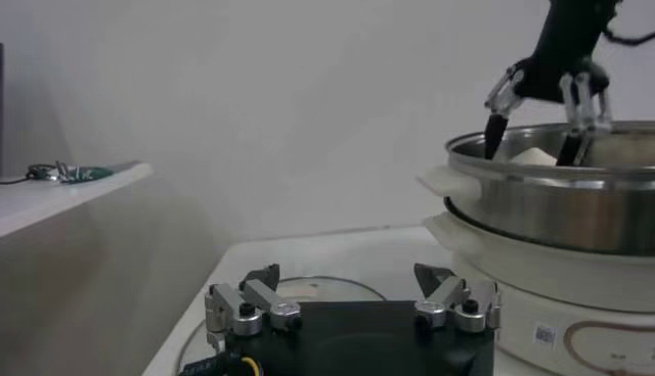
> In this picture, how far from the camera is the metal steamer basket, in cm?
26.3 centimeters
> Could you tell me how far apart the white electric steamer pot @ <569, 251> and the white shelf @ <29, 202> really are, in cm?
58.2 centimeters
